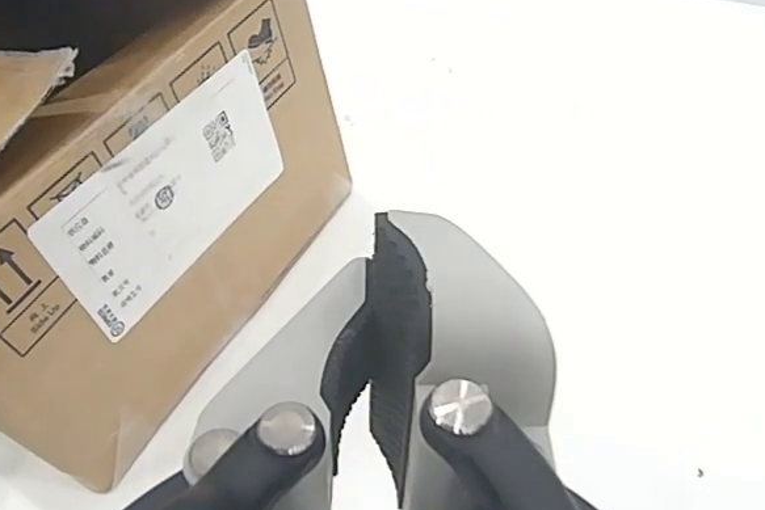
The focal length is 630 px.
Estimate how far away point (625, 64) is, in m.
0.461
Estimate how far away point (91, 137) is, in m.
0.232
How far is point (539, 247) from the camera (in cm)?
37.1
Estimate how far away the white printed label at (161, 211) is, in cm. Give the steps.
Real size: about 11.8 cm
Endpoints: (69, 287), (270, 122)
Apparent size = sqrt((270 - 69)^2 + (287 - 122)^2) = 260 px
Distance from the camera = focal length * real size / apparent size = 630 * 11.8 / 260 = 28.6 cm
